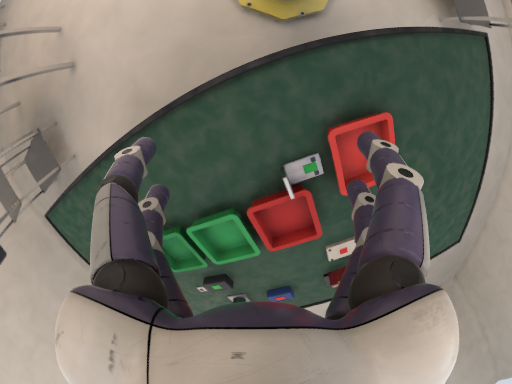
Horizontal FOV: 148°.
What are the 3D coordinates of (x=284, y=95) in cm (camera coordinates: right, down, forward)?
(5.0, -17.0, 31.9)

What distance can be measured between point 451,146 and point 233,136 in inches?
22.90

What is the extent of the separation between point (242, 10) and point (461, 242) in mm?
4007

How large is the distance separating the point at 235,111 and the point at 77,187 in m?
0.526

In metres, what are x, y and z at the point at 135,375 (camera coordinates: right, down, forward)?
(-0.027, 0.042, 0.025)

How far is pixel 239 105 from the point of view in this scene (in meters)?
0.330

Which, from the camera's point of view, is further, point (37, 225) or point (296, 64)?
point (37, 225)

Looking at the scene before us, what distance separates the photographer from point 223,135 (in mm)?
361

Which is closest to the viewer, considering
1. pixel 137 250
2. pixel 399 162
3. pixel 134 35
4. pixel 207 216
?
pixel 137 250

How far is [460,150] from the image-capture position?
1.139ft

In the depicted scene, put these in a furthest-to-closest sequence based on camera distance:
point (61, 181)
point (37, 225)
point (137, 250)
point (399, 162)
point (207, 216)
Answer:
point (37, 225)
point (61, 181)
point (207, 216)
point (399, 162)
point (137, 250)

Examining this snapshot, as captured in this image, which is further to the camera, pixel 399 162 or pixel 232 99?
pixel 232 99

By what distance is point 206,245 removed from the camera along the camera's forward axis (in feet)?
1.613

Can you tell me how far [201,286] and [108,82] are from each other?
1.332 metres

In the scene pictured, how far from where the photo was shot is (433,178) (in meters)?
0.403

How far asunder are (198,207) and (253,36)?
942 mm

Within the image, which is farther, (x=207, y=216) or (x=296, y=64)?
(x=207, y=216)

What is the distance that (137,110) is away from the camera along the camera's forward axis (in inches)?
40.53

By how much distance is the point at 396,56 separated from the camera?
25.4 centimetres

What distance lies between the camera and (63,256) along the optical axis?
1828 millimetres

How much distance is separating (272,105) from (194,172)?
210 mm

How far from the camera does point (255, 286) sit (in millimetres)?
656

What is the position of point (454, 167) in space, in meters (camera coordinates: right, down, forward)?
(0.598, -0.074, 0.379)
